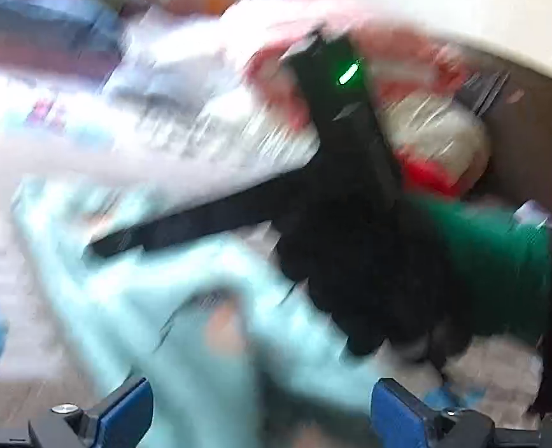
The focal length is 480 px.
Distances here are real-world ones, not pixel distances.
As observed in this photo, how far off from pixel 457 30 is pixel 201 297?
4.781 feet

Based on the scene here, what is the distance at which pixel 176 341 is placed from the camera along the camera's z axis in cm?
24.5

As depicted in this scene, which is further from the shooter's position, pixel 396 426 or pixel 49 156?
pixel 49 156

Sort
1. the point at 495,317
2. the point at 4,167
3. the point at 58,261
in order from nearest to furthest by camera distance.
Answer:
the point at 495,317, the point at 58,261, the point at 4,167

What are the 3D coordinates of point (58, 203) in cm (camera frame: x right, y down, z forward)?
(-17.8, -2.0, 36.3)

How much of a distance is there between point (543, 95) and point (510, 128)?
0.146m

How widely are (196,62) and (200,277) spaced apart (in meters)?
1.162

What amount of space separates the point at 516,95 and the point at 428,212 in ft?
3.955

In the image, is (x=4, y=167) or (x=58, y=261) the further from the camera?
(x=4, y=167)

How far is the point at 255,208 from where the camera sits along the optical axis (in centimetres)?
20.4

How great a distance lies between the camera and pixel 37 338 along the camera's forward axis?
0.729 ft

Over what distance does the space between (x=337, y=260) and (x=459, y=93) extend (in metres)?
1.258

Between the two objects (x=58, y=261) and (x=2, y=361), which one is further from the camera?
(x=58, y=261)

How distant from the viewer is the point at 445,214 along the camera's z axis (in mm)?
214

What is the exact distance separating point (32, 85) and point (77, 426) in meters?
0.965

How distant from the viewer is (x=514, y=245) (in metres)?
0.215

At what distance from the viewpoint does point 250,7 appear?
119.8 cm

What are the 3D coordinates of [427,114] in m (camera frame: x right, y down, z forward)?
(0.357, -0.266, 1.067)

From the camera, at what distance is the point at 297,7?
3.693 feet

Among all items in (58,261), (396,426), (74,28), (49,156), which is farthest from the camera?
(74,28)

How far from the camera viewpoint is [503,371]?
0.443 m

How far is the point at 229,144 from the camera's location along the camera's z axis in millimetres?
1008

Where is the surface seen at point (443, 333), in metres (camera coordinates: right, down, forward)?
(0.086, 0.055, 0.227)
